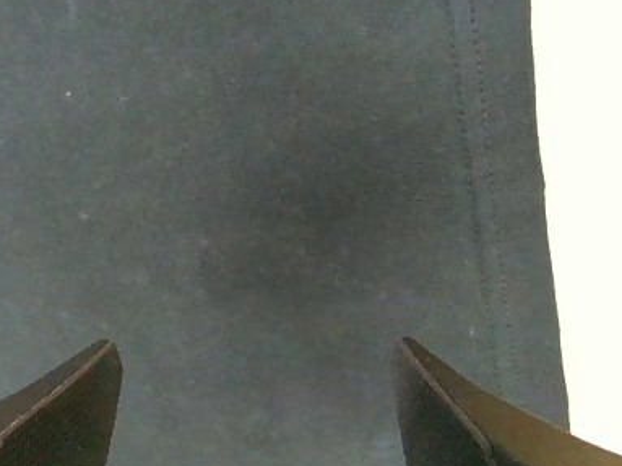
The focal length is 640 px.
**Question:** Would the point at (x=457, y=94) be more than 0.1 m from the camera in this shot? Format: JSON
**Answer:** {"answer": true}

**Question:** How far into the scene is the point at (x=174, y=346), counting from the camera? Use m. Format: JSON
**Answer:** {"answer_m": 0.201}

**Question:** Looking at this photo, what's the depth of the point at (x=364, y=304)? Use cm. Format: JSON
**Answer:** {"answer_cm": 19.4}

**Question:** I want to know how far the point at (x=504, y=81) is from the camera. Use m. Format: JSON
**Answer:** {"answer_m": 0.173}

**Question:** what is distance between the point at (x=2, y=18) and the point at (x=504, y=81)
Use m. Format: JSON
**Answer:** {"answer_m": 0.136}

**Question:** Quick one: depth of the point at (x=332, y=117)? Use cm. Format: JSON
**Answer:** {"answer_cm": 17.7}

